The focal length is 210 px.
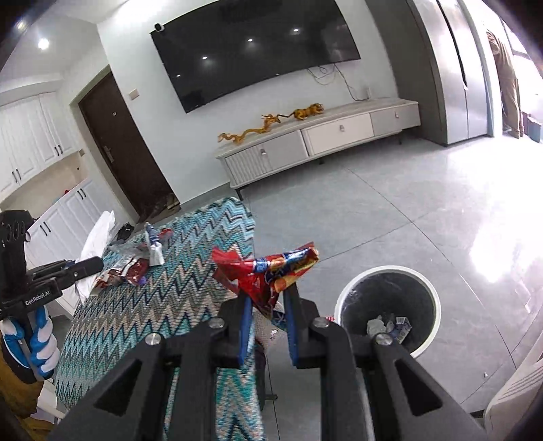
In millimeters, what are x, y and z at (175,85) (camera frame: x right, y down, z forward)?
(-723, -1107, 1211)

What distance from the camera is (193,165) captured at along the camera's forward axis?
169.4cm

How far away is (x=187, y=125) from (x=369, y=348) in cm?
181.6

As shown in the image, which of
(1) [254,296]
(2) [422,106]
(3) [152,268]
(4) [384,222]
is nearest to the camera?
(1) [254,296]

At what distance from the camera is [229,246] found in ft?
1.26

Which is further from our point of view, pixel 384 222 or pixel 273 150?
pixel 273 150

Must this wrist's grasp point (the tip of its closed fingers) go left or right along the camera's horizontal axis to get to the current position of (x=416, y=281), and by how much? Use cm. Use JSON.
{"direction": "right", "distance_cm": 34.5}

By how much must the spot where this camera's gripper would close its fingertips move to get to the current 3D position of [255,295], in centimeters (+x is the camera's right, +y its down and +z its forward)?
(-0.8, -0.3, -3.0)

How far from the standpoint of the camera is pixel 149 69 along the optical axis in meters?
1.13

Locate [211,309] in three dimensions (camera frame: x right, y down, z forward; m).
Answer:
(-0.082, 0.117, 0.279)

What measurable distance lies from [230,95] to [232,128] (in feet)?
0.91

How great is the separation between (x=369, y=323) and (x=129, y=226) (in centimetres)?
274.9

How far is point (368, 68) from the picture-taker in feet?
4.32

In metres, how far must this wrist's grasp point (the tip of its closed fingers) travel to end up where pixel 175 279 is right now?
0.30

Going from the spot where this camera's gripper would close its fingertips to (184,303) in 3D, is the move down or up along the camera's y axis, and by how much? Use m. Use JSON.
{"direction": "down", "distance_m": 0.087}

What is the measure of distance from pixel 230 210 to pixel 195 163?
55.42 inches

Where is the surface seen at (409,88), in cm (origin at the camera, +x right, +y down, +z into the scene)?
(128.9, -128.5, 124.4)

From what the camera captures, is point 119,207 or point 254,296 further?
point 119,207

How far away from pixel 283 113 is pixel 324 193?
79.2 cm

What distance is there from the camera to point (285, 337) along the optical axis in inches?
26.19

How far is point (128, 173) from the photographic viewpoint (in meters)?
2.19

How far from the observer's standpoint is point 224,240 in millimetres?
403

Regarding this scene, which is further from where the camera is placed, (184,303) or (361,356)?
(184,303)

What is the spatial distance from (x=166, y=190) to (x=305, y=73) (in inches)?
80.78

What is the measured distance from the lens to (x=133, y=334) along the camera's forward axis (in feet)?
0.93

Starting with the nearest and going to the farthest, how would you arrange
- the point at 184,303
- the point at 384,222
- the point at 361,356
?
the point at 361,356 < the point at 184,303 < the point at 384,222

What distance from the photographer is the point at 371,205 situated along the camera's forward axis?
40.84 inches
